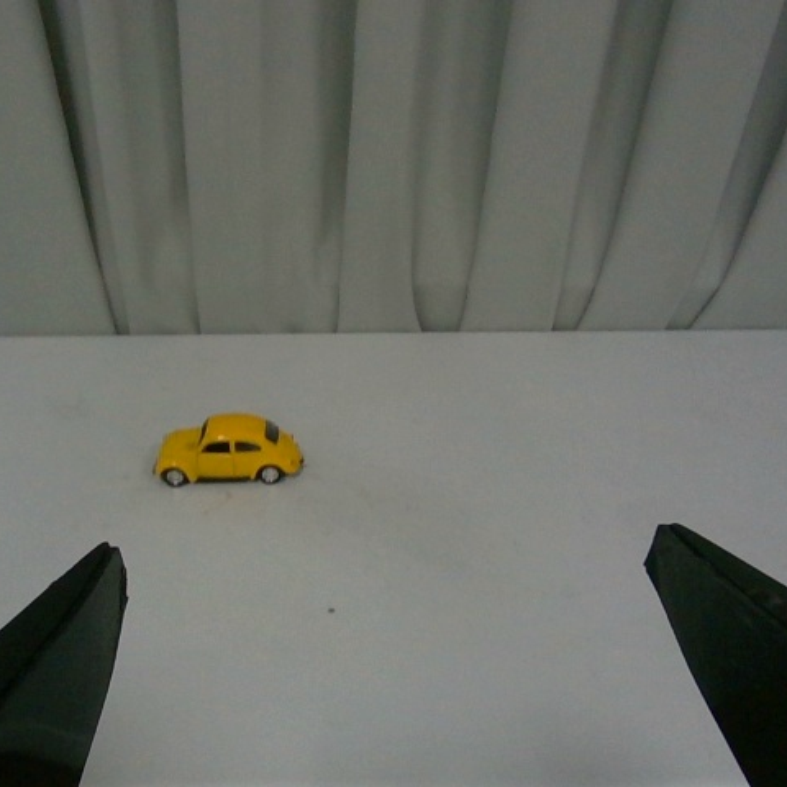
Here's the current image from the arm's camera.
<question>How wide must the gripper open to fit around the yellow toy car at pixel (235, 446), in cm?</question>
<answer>Just about 4.9 cm.</answer>
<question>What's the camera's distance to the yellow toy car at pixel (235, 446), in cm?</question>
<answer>It's roughly 48.2 cm from the lens.</answer>
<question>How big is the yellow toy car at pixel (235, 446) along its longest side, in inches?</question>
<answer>About 4.2 in.</answer>
